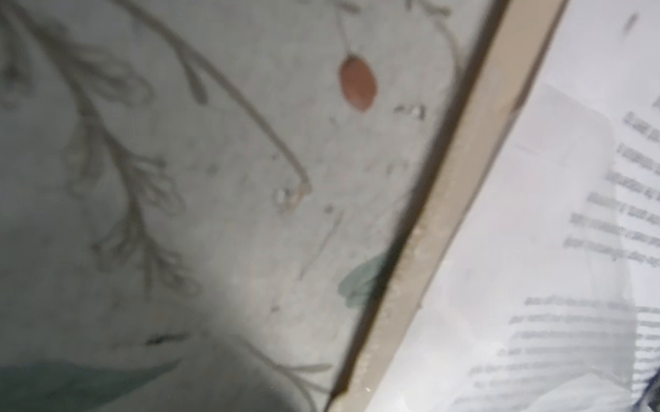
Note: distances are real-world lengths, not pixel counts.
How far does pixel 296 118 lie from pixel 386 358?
2.24 inches

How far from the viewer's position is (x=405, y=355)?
93 millimetres

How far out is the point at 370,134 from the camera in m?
0.066

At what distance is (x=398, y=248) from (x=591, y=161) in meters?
0.050

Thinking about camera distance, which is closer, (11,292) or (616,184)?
(11,292)

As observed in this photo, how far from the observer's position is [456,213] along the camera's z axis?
0.268 feet

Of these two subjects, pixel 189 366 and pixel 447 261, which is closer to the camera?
pixel 189 366

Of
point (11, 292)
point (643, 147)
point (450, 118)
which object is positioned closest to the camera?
point (11, 292)

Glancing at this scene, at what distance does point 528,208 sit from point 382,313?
0.039 meters

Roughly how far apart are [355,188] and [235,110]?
0.024 metres

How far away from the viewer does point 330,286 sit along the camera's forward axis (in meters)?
0.074

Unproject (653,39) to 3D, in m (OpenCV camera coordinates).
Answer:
(0.063, -0.030, 0.087)

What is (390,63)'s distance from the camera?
6.3cm

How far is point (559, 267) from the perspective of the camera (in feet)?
0.348

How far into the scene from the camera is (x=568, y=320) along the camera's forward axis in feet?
0.397

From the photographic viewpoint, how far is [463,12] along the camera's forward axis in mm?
66

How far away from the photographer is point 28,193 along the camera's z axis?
4.6cm

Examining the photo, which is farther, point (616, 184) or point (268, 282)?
point (616, 184)

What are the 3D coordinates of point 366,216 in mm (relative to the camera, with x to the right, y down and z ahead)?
(6, 2, 72)

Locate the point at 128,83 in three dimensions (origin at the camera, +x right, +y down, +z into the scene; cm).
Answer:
(-2.4, -1.4, 4.8)

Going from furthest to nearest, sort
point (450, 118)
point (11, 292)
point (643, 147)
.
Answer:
point (643, 147), point (450, 118), point (11, 292)

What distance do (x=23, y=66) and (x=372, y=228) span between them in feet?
0.180
